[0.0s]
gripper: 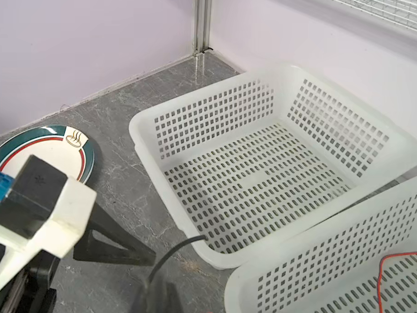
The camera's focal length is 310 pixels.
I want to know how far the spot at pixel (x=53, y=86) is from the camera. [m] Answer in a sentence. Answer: The distance between the camera and the spot at pixel (x=53, y=86) comes out to 0.643 m.
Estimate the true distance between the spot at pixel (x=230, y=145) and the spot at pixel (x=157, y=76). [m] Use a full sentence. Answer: distance from the spot at pixel (x=230, y=145) to the spot at pixel (x=157, y=76) is roughly 0.271 m
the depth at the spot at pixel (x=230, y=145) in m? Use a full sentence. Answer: The spot at pixel (x=230, y=145) lies at roughly 0.590 m from the camera.
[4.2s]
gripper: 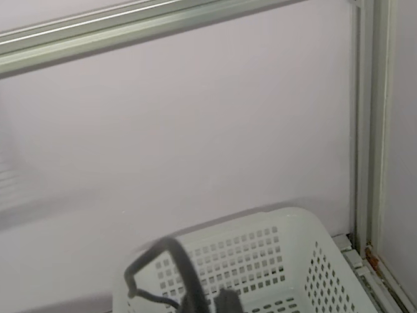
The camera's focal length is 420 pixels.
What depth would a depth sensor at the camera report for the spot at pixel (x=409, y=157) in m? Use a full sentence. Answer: The camera is separated from the spot at pixel (x=409, y=157) by 0.524 m.
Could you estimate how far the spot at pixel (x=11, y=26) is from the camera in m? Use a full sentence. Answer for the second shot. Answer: Measured from the camera, the spot at pixel (x=11, y=26) is 0.397 m away.
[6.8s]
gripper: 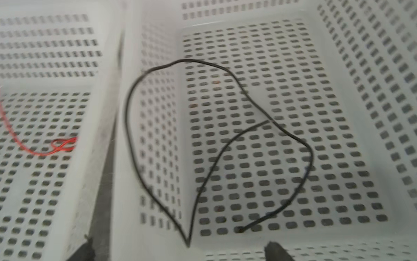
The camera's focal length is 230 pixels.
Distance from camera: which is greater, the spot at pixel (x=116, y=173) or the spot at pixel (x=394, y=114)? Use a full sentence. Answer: Seen from the camera, of the spot at pixel (x=116, y=173) and the spot at pixel (x=394, y=114) the further one is the spot at pixel (x=394, y=114).
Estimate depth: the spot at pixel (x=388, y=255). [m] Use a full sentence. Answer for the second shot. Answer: From the lens, the spot at pixel (x=388, y=255) is about 0.641 m away.
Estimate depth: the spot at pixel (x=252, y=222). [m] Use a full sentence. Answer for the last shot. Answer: Along the camera's viewing axis, the spot at pixel (x=252, y=222) is 0.226 m out.
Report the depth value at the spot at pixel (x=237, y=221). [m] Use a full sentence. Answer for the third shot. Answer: Relative to the camera, the spot at pixel (x=237, y=221) sits at a depth of 0.230 m.
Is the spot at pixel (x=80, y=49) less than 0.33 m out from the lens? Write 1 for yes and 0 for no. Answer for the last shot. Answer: 1
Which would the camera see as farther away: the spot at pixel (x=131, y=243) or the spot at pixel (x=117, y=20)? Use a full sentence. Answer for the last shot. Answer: Of the two, the spot at pixel (x=131, y=243) and the spot at pixel (x=117, y=20), the farther is the spot at pixel (x=117, y=20).
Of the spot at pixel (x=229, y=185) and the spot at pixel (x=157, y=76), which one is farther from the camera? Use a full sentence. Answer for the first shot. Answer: Seen from the camera, of the spot at pixel (x=157, y=76) and the spot at pixel (x=229, y=185) the further one is the spot at pixel (x=157, y=76).
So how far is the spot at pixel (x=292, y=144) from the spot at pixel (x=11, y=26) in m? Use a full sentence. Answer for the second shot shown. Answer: distance from the spot at pixel (x=292, y=144) to the spot at pixel (x=11, y=26) is roughly 0.366 m
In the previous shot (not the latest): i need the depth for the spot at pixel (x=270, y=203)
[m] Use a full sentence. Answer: Seen from the camera, the spot at pixel (x=270, y=203) lies at a depth of 0.619 m.
